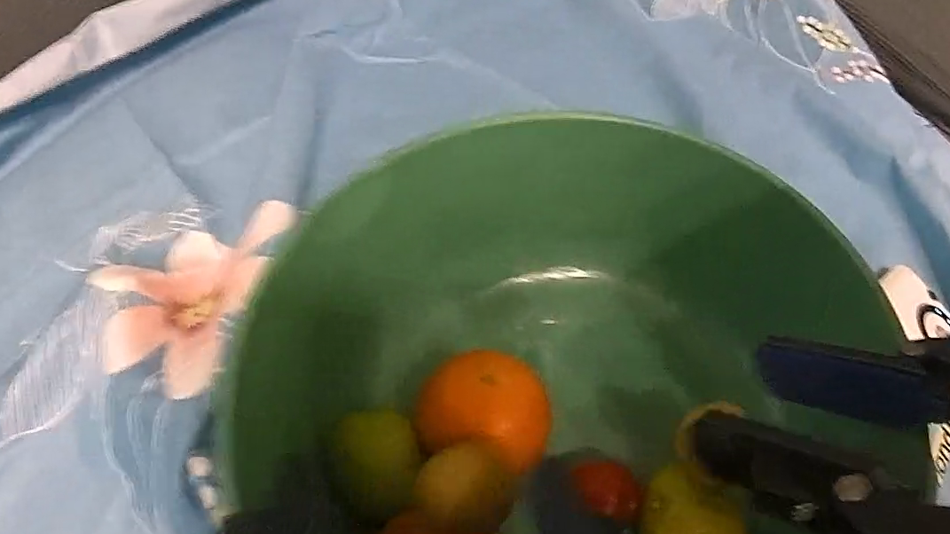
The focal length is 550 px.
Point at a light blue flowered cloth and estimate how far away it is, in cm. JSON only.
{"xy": [474, 17], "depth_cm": 38.9}
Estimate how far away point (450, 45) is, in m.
0.359
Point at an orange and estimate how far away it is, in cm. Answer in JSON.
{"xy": [481, 408], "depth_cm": 16.7}
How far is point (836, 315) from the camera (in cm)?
15.0
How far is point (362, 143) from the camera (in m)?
0.296
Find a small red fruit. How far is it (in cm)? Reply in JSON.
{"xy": [606, 488], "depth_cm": 16.4}
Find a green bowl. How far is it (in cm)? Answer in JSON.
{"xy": [562, 177], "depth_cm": 19.8}
